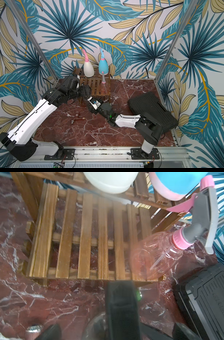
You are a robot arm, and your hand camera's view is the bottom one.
fingertip-to-shelf rack at (85, 236) displacement: Left: 2.8 inches, up: 0.3 inches and forward: 8.3 inches
